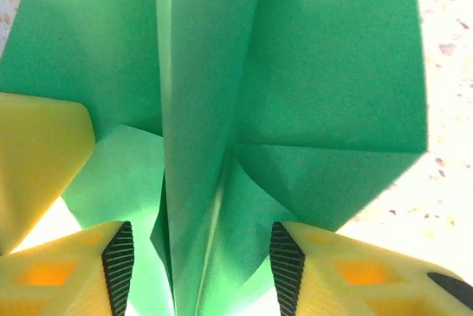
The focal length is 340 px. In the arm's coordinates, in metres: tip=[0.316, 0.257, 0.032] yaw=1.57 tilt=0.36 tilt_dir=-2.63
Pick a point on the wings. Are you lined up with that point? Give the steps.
Wings: at (334, 57)
Going straight down, the gripper lands at: (207, 224)
Gap right in the image: about 0.035 m
Gap up in the image: about 0.049 m
Image right, in the arm's axes = (cos(yaw), sin(yaw)) = (cos(1.57), sin(1.57)) = (0.001, 1.000)
Image up, in the arm's axes = (-sin(yaw), cos(yaw)) = (-1.000, 0.001)
Move = gap right * image right + gap up * image up = 0.035 * (0.001, 1.000) + 0.049 * (-1.000, 0.001) = (-0.049, 0.035) m
Target = tip + move = (0.316, 0.257) + (-0.049, 0.035) = (0.267, 0.292) m
Distance to move = sqrt((-0.049)^2 + 0.035^2) = 0.060 m
Lined up (within 0.02 m)? 0.060 >= 0.02, so no
